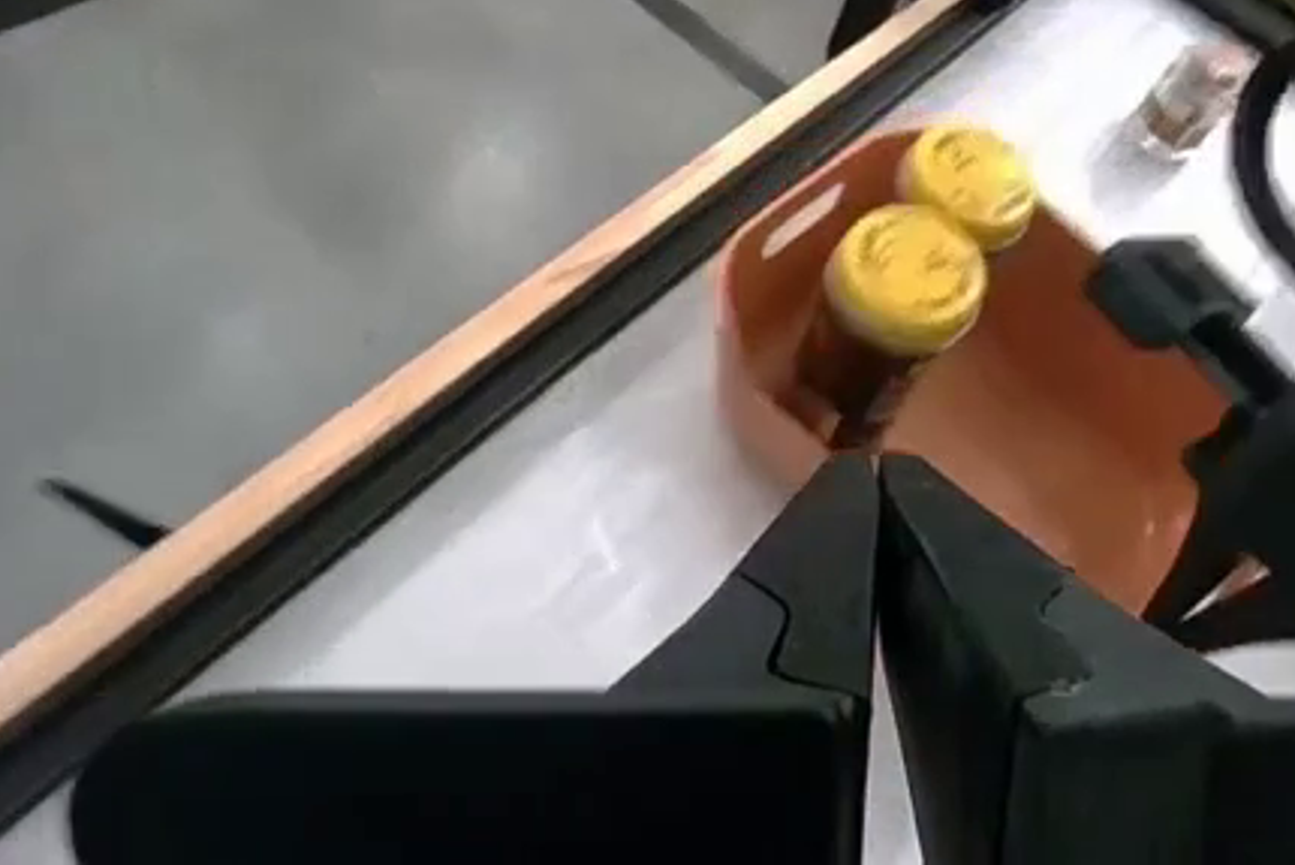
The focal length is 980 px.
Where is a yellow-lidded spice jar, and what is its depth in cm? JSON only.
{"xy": [901, 281], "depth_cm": 31.1}
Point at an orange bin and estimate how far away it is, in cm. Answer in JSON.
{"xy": [1049, 414], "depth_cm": 42.9}
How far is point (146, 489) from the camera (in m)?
1.138
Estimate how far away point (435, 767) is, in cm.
3.4
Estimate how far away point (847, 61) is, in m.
0.521
